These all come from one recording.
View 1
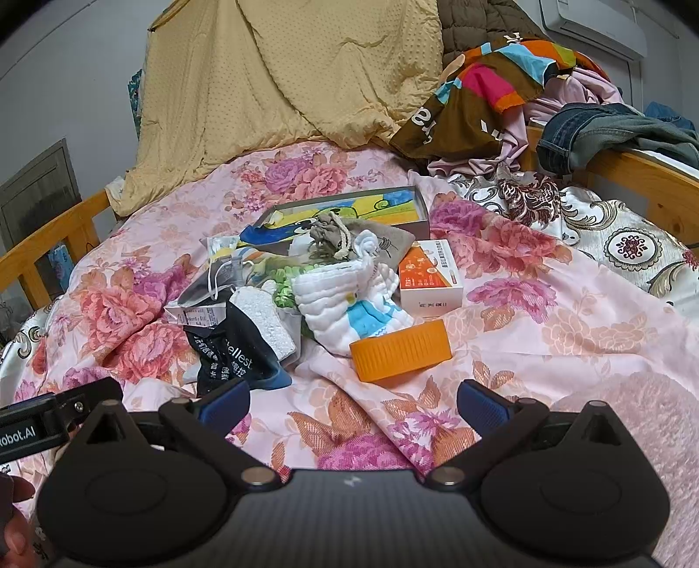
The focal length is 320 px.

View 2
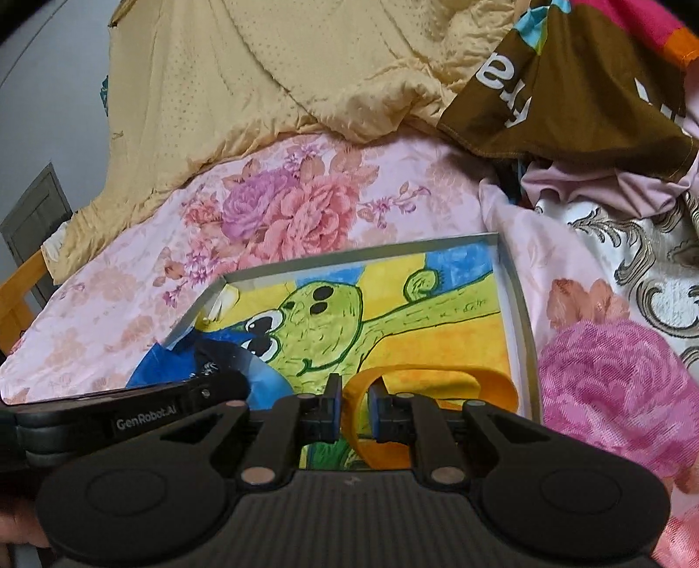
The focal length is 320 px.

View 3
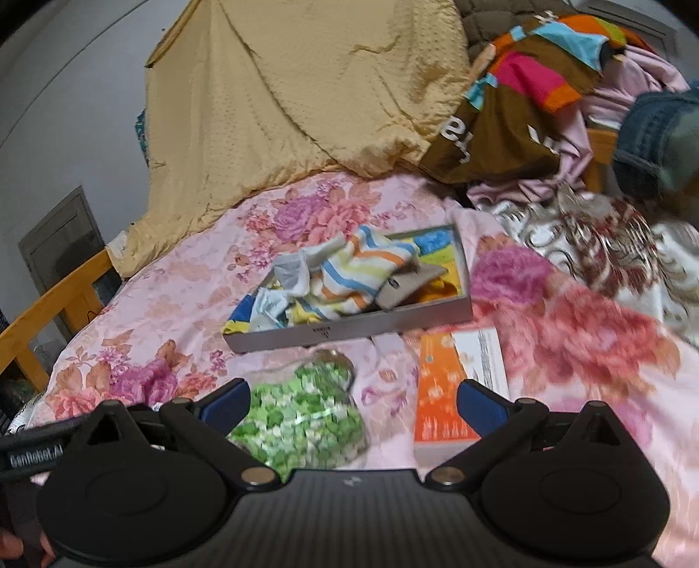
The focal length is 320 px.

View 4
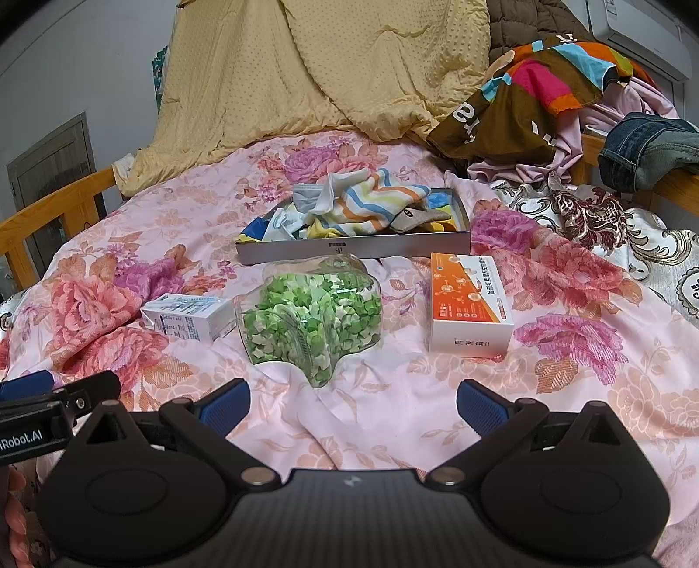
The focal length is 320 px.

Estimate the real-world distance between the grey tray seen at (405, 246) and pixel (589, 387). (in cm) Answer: 29.4 cm
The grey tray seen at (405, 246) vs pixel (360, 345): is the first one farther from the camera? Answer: Yes
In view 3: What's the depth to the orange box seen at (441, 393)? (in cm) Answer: 25.3 cm
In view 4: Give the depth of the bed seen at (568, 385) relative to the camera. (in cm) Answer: 20.6 cm
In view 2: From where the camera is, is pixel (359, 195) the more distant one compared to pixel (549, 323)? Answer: Yes
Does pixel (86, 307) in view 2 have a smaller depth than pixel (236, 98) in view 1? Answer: Yes
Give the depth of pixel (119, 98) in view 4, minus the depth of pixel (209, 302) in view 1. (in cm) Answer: 59.7 cm
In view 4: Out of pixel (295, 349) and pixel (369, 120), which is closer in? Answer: Pixel (295, 349)
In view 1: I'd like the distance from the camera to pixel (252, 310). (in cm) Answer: 34.5 cm
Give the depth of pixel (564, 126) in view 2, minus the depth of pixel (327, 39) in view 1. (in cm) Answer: -68.1 cm
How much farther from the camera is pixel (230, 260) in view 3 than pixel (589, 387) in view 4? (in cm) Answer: 48.1 cm
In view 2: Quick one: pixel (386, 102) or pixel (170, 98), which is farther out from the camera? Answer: Pixel (170, 98)
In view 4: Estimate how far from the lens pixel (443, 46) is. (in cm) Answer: 66.5 cm
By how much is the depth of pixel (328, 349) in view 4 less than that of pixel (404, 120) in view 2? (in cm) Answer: 14.3 cm
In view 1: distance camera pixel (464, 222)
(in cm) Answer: 53.2 cm
